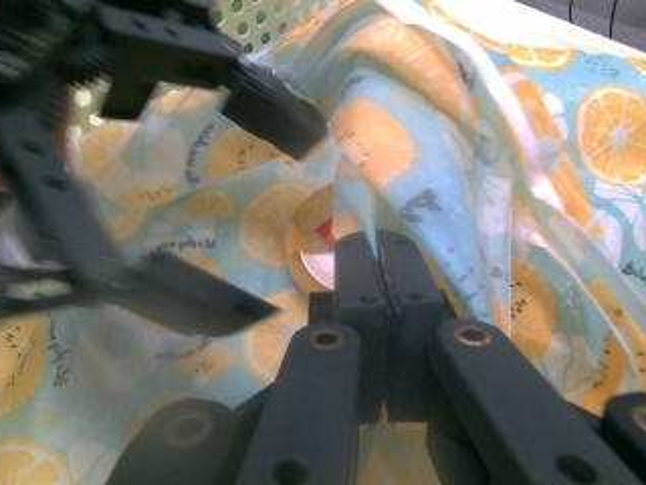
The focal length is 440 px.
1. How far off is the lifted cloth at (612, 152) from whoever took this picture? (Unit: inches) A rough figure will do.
Depth: 8in.
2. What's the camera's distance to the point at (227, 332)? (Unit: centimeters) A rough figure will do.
It's 13cm away.
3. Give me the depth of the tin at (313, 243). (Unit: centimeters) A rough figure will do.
About 22cm from the camera.
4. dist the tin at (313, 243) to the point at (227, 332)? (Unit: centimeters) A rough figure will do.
About 9cm, straight-line.
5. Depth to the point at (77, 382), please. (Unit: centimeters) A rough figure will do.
21cm or so.
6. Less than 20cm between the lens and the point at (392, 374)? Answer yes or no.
Yes.
